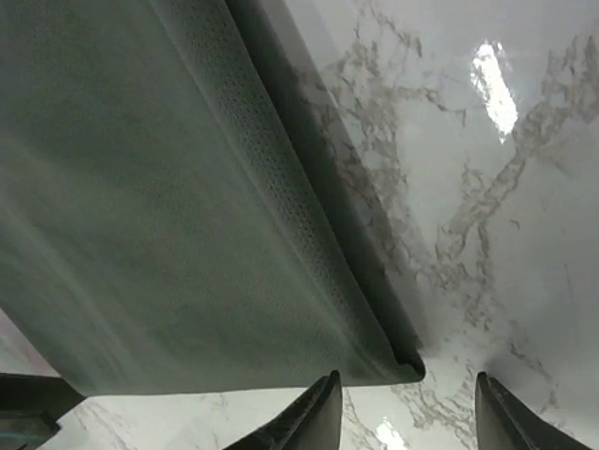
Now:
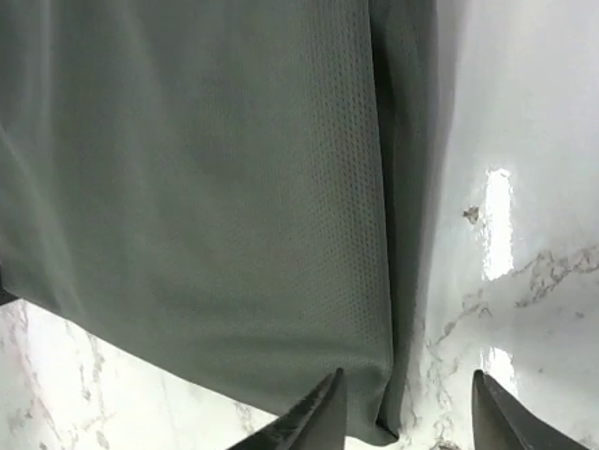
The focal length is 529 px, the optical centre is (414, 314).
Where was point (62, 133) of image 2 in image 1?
out of view
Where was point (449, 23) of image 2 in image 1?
out of view
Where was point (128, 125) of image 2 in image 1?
out of view
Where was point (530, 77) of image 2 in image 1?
out of view
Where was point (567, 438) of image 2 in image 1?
on the gripper
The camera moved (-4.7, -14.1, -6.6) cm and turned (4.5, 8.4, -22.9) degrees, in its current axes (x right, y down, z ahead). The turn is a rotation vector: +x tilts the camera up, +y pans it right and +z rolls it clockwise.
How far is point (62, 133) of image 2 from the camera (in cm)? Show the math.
Match in image 1: out of view, so can't triangulate
Depth by eye ≈ 21.9 cm
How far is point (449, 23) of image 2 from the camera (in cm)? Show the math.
Match in image 1: out of view, so can't triangulate
Depth by eye ≈ 13.9 cm
